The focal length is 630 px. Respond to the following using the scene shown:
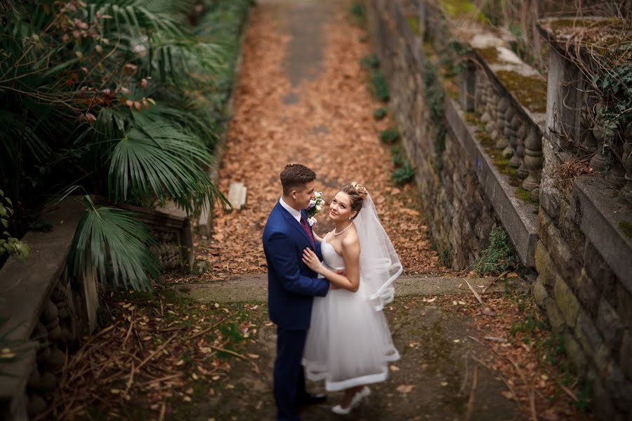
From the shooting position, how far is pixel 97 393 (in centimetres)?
438

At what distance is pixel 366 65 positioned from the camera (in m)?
14.5

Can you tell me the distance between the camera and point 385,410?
173 inches

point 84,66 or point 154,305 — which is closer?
point 154,305

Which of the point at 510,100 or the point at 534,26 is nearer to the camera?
the point at 510,100

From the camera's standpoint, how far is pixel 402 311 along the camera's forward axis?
17.8ft

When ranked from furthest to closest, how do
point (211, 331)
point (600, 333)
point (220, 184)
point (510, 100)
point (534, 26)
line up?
point (220, 184), point (534, 26), point (510, 100), point (211, 331), point (600, 333)

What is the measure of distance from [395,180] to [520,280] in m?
4.96

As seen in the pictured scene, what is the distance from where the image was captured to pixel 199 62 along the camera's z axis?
8.26 metres

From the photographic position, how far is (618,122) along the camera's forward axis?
13.6 ft

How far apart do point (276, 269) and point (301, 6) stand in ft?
54.1

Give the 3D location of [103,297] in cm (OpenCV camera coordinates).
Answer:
(-183, 75, 546)

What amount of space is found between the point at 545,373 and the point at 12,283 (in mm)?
3808

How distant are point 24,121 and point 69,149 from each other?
0.63m

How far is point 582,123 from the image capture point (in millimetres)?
4703

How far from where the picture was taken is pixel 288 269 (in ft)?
13.1

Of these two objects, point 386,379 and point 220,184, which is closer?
point 386,379

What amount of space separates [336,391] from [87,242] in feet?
7.36

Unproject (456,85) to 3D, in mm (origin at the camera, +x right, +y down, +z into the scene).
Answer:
(1896, -1678, 8547)

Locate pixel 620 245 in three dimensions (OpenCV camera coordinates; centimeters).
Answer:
(184, 21, 384)

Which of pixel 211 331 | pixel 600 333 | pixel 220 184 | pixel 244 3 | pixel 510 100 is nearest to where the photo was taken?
pixel 600 333

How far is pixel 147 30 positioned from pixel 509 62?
4143mm

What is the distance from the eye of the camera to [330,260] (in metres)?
4.32
